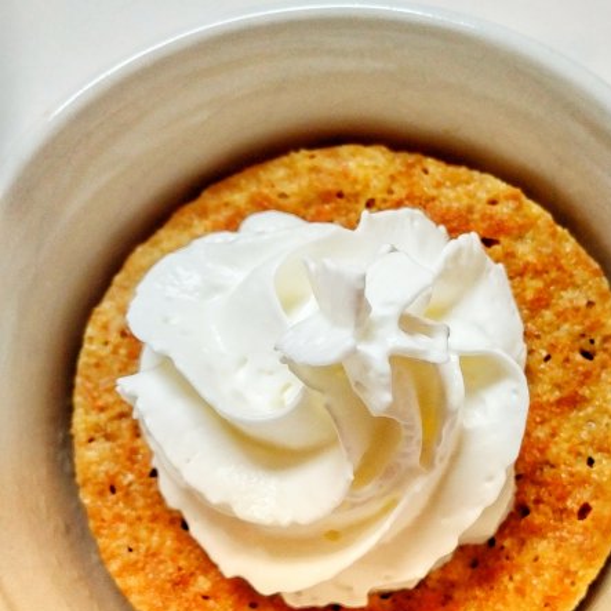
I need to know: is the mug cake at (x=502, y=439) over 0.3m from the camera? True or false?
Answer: False.
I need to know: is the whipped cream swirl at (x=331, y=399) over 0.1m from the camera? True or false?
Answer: True.
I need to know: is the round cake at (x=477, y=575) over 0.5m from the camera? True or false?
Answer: False.
